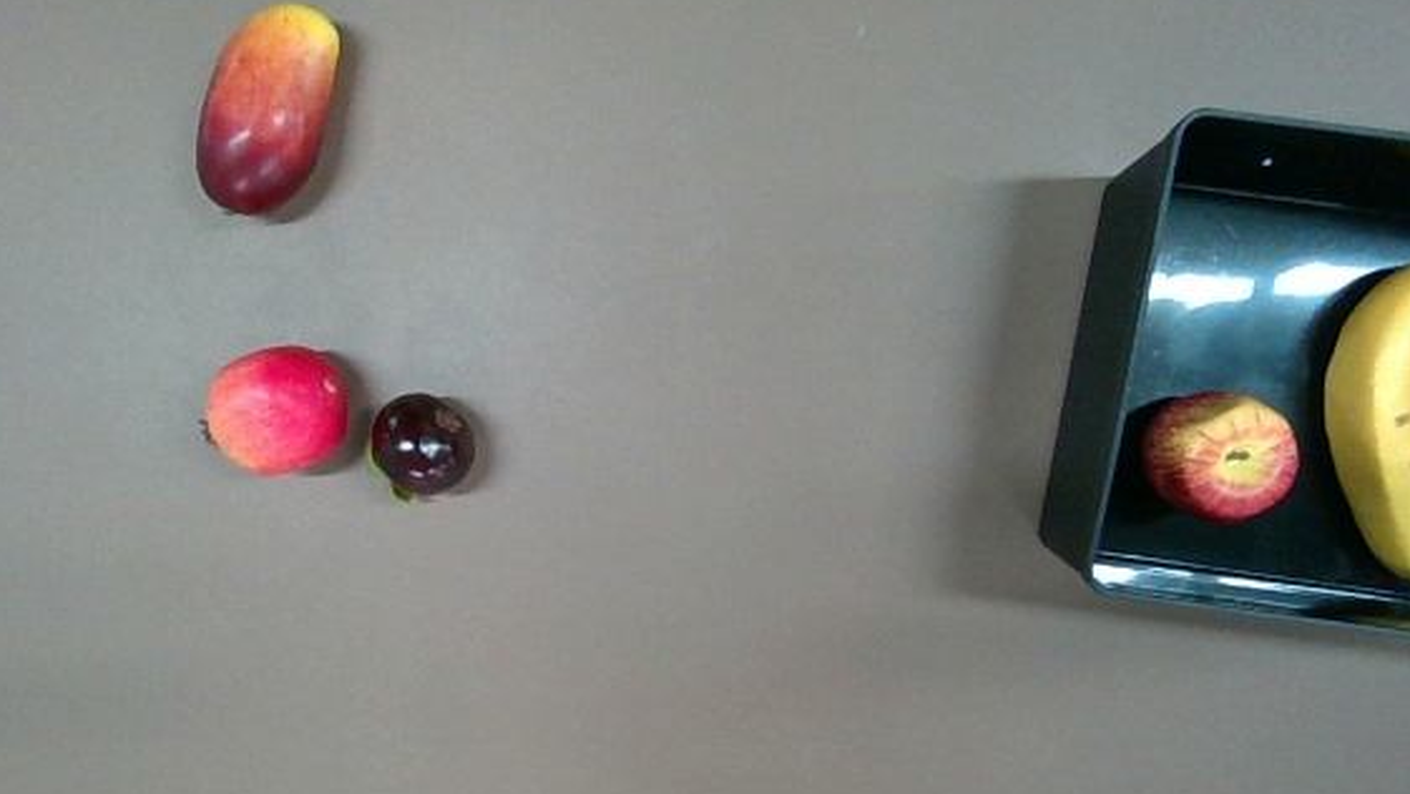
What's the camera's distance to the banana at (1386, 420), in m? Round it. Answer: About 0.54 m
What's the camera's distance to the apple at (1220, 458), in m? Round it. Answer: About 0.52 m
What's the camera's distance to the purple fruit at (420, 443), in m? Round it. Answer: About 0.56 m
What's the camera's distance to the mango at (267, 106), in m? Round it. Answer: About 0.54 m
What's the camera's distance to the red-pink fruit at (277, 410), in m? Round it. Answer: About 0.55 m
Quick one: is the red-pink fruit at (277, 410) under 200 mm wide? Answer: Yes
